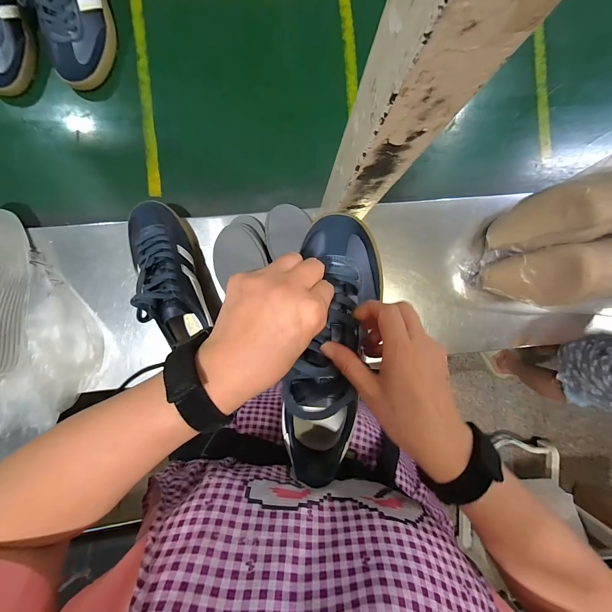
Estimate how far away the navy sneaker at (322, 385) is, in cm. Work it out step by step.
Opposite edges: (350, 215), (311, 488)
True span across the line of sight ≈ 27.1 cm
Span in the image = √((350 − 311)² + (488 − 215)²) = 276 px
Focal length ≈ 300 px
Depth = focal length × true span / span in the image = 300 × 27.1 / 276 = 29.5 cm
